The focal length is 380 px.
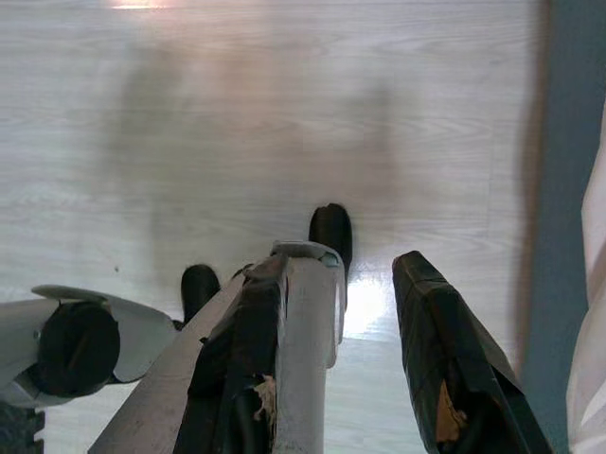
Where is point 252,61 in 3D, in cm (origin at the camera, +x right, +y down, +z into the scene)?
(-8.3, -26.2, 62.1)

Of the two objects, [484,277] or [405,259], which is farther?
[484,277]

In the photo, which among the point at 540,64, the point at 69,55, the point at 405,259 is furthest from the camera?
the point at 69,55

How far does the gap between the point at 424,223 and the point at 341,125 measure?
0.205 metres

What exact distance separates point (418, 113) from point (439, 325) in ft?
1.881

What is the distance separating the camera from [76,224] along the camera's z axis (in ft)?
2.234

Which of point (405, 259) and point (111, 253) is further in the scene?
point (111, 253)

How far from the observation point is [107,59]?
2.150 ft

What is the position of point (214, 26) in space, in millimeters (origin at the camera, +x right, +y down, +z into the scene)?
(-147, -321, 626)

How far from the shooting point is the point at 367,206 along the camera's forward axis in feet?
2.018

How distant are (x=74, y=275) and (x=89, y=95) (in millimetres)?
324

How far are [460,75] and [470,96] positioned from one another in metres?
0.035

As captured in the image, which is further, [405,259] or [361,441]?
[361,441]

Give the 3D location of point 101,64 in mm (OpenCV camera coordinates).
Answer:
(-349, -272, 657)

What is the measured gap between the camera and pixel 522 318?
23.45 inches

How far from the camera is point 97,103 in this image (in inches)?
26.02

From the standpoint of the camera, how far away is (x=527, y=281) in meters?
0.590

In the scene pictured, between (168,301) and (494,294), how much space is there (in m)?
0.548

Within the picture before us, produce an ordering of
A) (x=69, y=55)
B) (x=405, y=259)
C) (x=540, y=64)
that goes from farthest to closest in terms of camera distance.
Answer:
(x=69, y=55) > (x=540, y=64) > (x=405, y=259)

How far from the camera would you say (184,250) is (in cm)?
65.9

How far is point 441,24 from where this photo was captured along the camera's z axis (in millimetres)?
582

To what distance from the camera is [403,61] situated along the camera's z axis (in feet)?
1.940

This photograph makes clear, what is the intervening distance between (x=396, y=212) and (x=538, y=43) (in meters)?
0.321
